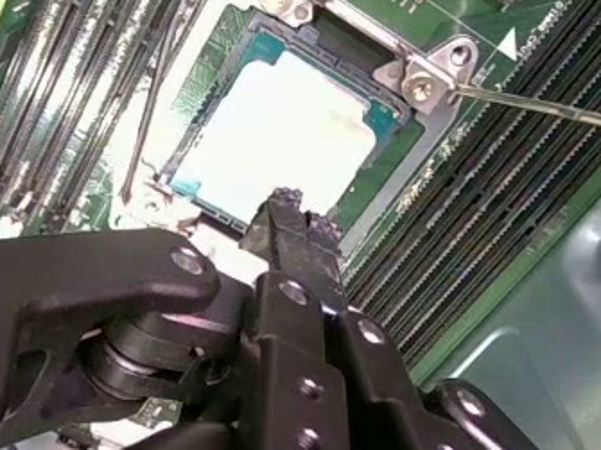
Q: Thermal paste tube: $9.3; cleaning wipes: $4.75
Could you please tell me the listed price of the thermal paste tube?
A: The thermal paste tube is listed at $9.3.
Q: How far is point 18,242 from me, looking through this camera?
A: 9.3 cm.
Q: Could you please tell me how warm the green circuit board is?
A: I'm sorry, but the photo can't show the circuit board's temperature.
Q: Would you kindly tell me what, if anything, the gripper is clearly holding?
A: Nothing that can be clearly seen.
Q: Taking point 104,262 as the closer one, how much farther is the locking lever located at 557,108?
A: 6.2 cm.
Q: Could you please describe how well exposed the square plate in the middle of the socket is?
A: It is overexposed, with its surface washed out to a nearly featureless white.
